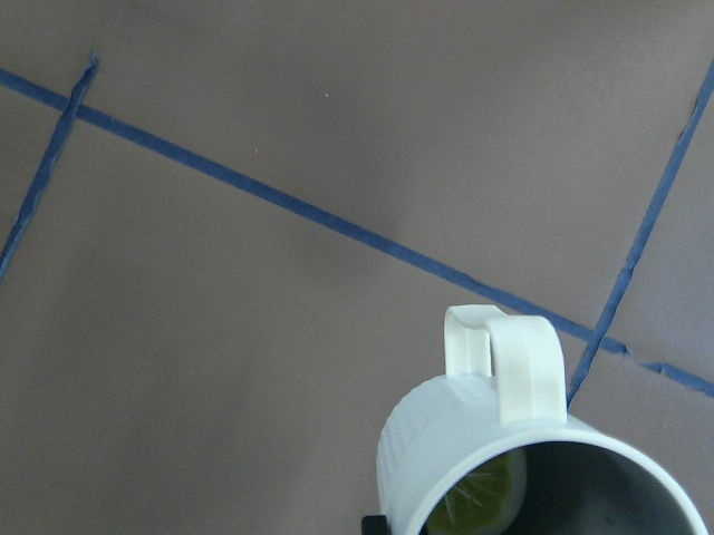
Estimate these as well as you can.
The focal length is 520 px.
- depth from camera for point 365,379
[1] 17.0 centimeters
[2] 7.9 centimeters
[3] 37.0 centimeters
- [3]
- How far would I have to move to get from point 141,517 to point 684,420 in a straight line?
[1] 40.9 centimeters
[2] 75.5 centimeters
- [1]
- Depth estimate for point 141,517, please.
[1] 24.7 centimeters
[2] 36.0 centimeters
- [2]
